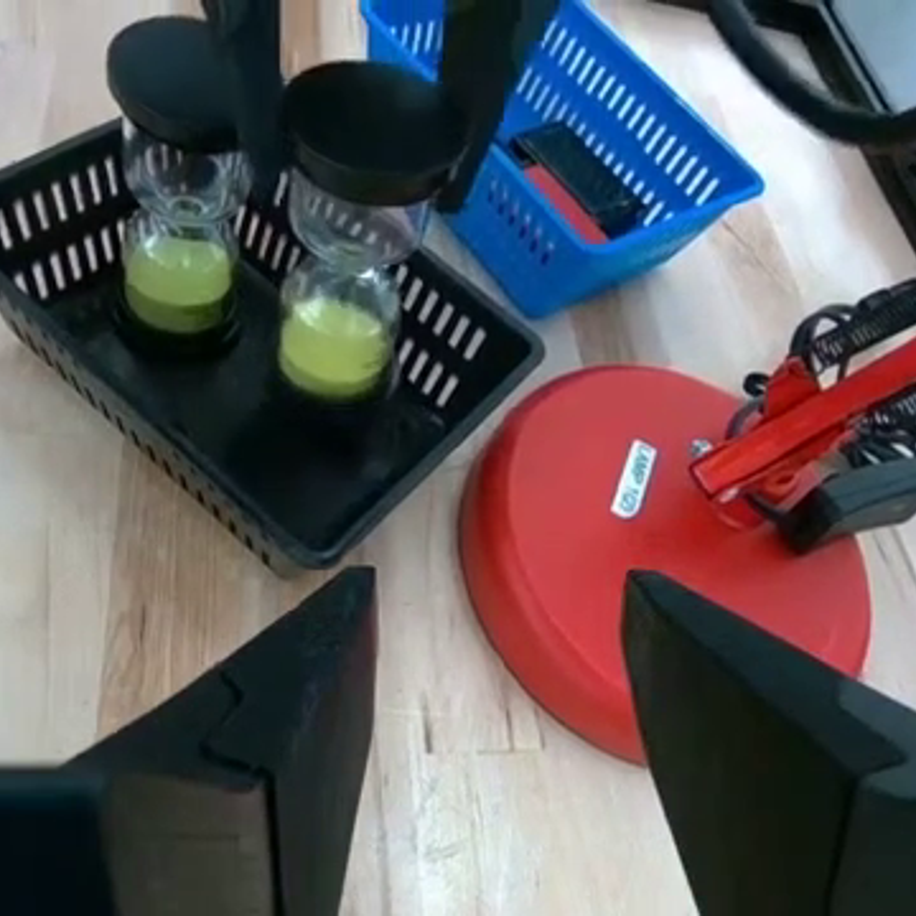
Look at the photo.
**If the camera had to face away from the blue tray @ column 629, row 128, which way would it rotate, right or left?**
Left

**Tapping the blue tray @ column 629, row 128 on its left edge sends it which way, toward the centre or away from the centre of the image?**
Away from the centre

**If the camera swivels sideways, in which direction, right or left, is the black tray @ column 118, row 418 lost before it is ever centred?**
Right

